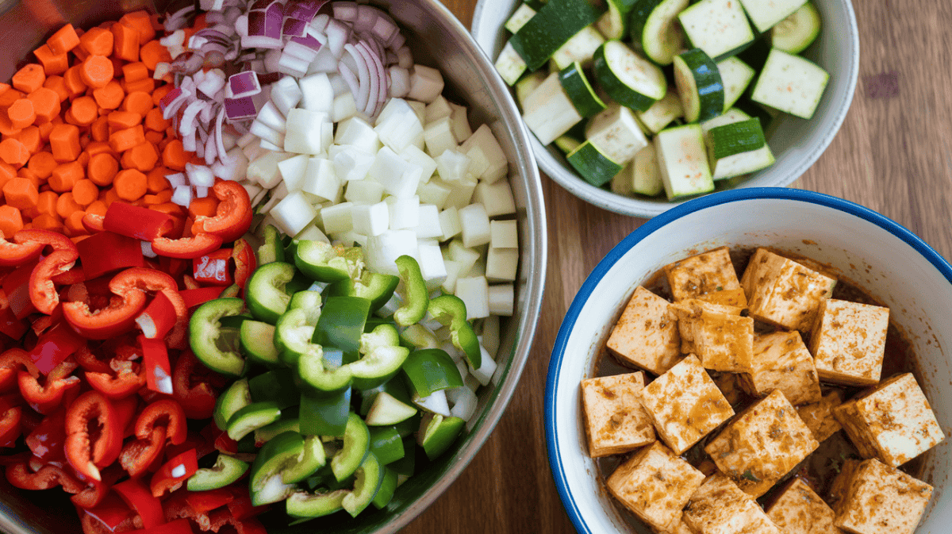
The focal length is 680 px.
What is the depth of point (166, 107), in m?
0.279
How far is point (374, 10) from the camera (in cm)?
28.0
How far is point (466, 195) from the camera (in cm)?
28.3
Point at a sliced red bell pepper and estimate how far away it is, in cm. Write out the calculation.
Pixel: (91, 435)
Edges: (90, 478), (92, 391)
Span in pixels = √((92 − 90)² + (478 − 391)²) = 87 px
True span ≈ 3.0 cm
Distance = focal length × true span ÷ span in pixels = 680 × 3.0 ÷ 87 = 23.4 cm
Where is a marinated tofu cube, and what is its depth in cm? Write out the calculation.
Pixel: (761, 444)
Edges: (723, 473), (799, 416)
Span in pixels = √((799 − 723)² + (473 − 416)²) = 95 px
True span ≈ 3.3 cm
Distance = focal length × true span ÷ span in pixels = 680 × 3.3 ÷ 95 = 23.6 cm
